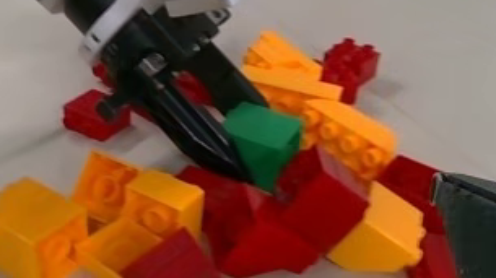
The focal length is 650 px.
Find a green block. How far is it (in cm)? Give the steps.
Location: (265, 135)
Edge pixels: (245, 167), (273, 110)
Size in the image = sqrt((273 - 245)^2 + (167 - 110)^2) = 64 px
Actual size: about 3.4 cm
Distance from the camera = focal length * actual size / size in the image = 650 * 3.4 / 64 = 34.5 cm
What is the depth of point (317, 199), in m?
0.271
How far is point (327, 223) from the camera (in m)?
0.275
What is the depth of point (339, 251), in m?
0.287
